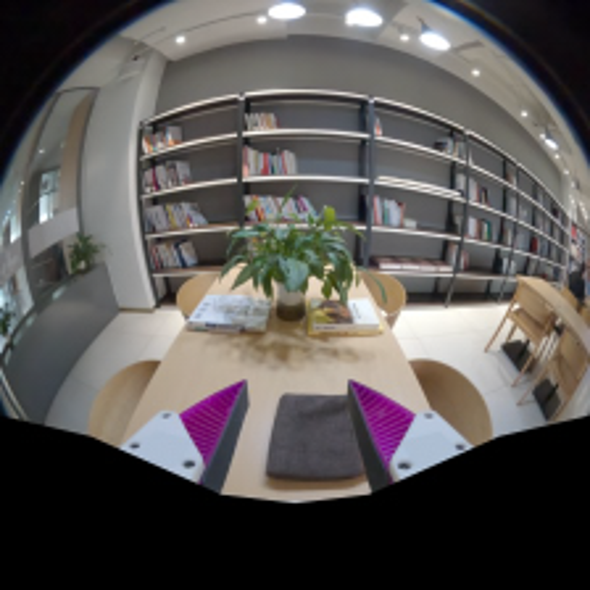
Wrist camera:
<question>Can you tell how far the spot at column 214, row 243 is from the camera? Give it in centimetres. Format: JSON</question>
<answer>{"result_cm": 220.5}</answer>
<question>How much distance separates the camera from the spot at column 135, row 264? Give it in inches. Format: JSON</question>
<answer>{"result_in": 75.0}</answer>
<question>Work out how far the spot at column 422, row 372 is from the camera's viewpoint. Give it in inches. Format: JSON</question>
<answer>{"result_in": 23.0}</answer>
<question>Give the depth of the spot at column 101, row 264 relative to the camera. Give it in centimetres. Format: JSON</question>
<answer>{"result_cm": 180.2}</answer>
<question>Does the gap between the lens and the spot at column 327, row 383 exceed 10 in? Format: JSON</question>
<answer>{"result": true}</answer>
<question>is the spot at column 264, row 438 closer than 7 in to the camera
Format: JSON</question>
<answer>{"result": false}</answer>
